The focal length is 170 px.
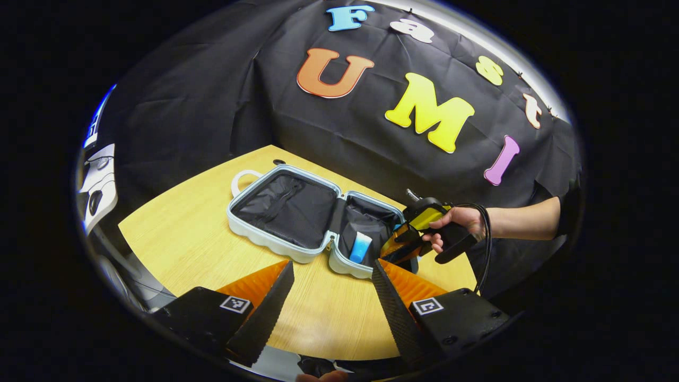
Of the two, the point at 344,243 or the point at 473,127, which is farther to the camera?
the point at 473,127

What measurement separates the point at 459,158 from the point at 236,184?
0.839 meters

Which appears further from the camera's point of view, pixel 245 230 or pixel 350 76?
pixel 350 76

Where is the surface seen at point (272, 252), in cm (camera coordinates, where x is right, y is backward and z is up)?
(-13.5, -30.6, -13.8)

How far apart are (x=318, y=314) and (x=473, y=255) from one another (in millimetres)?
994

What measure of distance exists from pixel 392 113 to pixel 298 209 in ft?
1.805

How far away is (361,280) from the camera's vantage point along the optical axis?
13.08 inches

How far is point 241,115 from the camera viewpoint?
637mm

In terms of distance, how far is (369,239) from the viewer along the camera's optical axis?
0.455m

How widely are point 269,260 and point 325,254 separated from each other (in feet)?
0.423

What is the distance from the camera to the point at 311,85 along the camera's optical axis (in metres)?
0.583

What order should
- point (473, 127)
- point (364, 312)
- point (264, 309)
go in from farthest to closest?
1. point (473, 127)
2. point (364, 312)
3. point (264, 309)

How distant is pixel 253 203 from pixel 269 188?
82mm

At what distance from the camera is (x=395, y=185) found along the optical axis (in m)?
0.741

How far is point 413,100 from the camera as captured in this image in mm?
539

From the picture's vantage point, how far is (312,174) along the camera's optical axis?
0.525m

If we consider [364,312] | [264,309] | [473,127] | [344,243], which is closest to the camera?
[264,309]

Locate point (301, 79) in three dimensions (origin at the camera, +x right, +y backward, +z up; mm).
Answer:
(-166, -571, 569)

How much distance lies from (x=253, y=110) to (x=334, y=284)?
0.845m

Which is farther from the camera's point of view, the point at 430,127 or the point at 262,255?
the point at 430,127

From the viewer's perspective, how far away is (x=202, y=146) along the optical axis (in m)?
0.576

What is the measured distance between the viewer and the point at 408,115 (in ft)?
1.893

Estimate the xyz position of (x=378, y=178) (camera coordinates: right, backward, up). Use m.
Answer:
(0.180, -0.740, 0.076)
